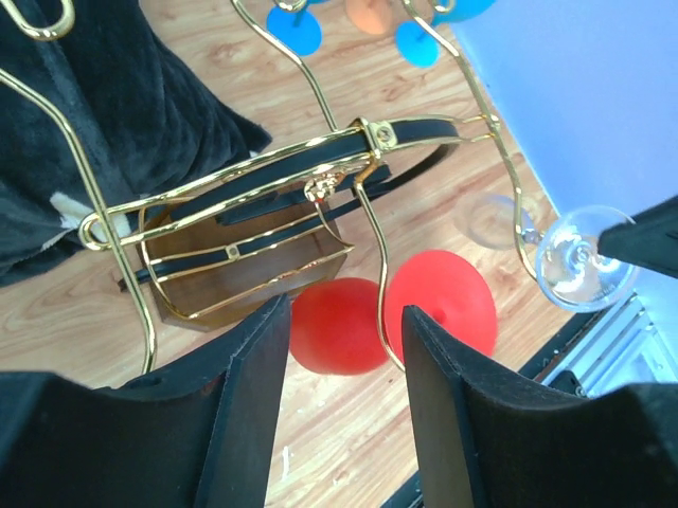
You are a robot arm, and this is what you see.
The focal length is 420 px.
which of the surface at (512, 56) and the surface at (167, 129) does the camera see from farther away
surface at (512, 56)
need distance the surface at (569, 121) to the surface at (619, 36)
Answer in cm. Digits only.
12.7
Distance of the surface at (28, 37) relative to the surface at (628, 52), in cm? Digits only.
64.4
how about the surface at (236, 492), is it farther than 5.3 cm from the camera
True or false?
True.
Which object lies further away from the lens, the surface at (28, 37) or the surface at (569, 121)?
surface at (569, 121)
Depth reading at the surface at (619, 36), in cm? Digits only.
53.4
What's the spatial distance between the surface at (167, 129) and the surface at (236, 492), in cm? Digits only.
30.5
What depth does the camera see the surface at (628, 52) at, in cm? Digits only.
53.5
